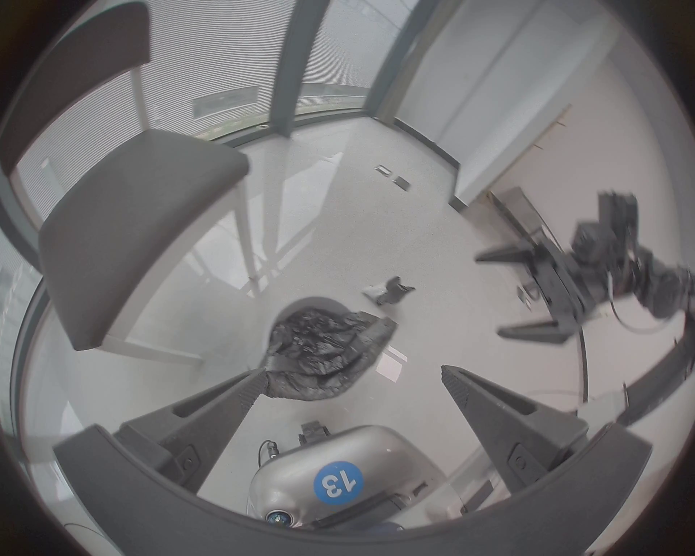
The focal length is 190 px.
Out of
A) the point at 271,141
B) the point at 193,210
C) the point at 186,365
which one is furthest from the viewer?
the point at 271,141

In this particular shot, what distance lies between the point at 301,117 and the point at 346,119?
658 millimetres

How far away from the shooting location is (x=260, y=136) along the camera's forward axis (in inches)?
38.12

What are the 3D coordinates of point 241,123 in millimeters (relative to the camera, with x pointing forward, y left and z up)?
(838, 648, 955)

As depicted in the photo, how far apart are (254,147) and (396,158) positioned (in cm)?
117.3

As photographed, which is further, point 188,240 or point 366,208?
point 366,208

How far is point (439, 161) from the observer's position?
1915 mm

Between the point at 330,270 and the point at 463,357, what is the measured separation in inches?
29.95

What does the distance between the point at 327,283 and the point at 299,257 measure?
151mm

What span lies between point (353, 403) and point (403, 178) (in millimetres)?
1487

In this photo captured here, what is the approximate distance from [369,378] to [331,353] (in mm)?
299

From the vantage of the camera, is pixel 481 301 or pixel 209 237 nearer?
pixel 209 237

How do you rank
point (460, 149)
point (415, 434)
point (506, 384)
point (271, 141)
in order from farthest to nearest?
1. point (460, 149)
2. point (271, 141)
3. point (506, 384)
4. point (415, 434)

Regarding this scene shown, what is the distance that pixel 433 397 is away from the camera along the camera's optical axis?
649 mm

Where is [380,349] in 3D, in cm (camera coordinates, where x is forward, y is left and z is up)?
(41.0, -7.6, -16.1)

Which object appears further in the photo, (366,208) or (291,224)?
(366,208)

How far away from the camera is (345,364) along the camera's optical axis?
39.8 centimetres

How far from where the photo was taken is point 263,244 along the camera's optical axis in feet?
2.271

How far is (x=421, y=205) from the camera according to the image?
1221 mm

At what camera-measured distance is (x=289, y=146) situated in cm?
103.6

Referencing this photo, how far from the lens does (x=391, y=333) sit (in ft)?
1.403

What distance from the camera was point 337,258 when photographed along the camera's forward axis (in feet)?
2.557

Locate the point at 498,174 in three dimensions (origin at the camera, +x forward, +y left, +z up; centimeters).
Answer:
(104.5, -113.8, 78.7)
